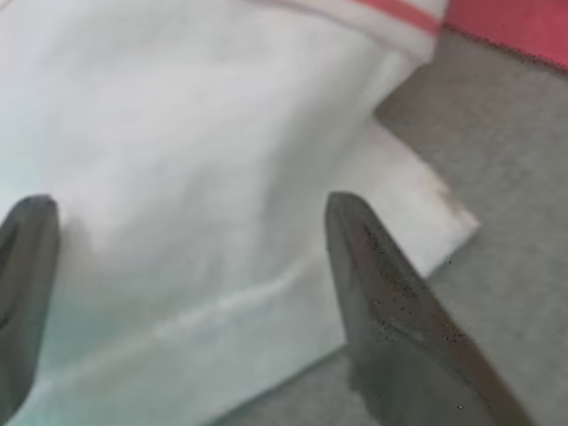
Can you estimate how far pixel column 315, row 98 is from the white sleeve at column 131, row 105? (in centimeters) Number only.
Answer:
3.2
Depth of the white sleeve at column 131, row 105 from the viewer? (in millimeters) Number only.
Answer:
112
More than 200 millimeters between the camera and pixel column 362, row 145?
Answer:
no
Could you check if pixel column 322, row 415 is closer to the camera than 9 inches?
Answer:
yes
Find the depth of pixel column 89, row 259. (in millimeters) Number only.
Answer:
105
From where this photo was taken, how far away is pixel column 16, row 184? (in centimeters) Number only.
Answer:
11.1
